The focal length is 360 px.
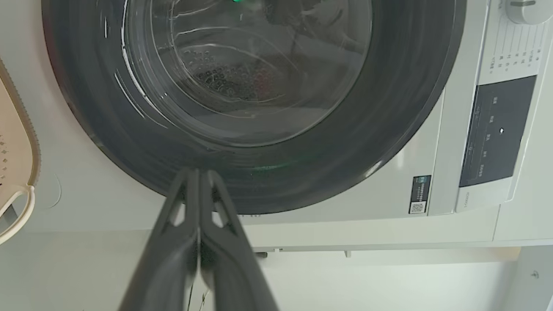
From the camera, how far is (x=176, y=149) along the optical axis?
18.32 inches

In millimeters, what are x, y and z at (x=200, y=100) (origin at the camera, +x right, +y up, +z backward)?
(-101, 74, -476)

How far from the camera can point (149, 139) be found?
45.1 centimetres

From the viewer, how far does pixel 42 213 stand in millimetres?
505

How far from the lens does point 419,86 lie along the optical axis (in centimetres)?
38.3

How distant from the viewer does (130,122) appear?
0.437 meters

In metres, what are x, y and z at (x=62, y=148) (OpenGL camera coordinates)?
(-0.292, 0.009, -0.454)

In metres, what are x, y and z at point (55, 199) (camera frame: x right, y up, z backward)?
(-0.330, -0.068, -0.495)

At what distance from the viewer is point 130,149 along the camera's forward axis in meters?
0.441

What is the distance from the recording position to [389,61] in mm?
383

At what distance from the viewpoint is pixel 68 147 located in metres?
0.455

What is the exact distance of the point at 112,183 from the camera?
19.25 inches

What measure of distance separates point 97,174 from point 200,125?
0.538 ft
